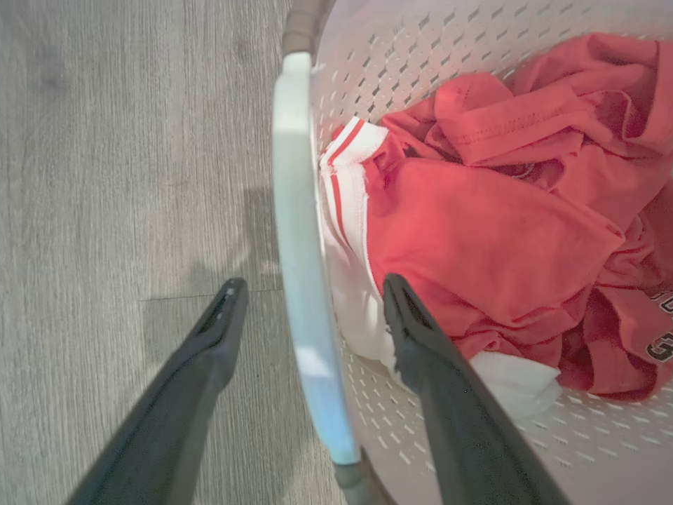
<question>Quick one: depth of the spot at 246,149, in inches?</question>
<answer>9.6</answer>
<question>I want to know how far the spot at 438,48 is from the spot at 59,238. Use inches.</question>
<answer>10.6</answer>
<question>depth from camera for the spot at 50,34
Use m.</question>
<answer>0.231</answer>
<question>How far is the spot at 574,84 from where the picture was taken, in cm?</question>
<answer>18.6</answer>
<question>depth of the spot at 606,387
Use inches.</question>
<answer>7.6</answer>
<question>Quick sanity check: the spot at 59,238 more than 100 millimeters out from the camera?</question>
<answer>yes</answer>
